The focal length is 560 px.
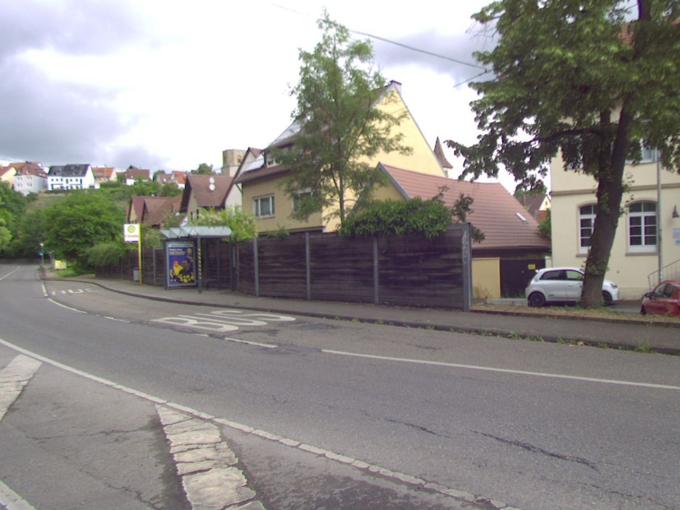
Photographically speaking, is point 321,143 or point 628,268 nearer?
point 321,143

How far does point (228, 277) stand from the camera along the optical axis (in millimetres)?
25001

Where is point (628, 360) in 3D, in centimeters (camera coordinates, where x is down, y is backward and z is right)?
(143, -757, 401)

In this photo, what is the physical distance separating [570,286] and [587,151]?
852cm

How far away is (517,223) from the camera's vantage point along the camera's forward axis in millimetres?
35015

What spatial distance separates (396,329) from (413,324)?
1.24ft

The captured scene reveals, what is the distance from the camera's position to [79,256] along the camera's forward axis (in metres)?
49.5

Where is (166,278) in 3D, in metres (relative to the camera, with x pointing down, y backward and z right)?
(1.07, -26.40, -8.01)

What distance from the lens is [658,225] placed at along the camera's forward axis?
2275 cm

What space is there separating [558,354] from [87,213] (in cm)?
4782

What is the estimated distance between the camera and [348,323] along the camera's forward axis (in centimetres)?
1298

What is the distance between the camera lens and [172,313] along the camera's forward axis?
57.3 feet

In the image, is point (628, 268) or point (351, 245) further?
point (628, 268)

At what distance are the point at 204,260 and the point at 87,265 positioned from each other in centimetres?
2837

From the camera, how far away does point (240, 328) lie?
42.5 feet

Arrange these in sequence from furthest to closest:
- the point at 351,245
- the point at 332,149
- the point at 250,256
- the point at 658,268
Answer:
the point at 658,268 → the point at 250,256 → the point at 332,149 → the point at 351,245

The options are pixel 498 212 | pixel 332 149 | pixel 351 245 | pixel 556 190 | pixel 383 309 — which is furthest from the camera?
pixel 498 212

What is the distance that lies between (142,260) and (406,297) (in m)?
23.1

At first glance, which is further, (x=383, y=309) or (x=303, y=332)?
(x=383, y=309)

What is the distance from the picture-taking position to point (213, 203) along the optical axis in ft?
188

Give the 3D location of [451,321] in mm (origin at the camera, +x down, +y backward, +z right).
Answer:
(1362, -11667, 2359)

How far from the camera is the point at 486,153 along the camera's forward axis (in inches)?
580

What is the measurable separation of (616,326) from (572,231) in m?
15.1
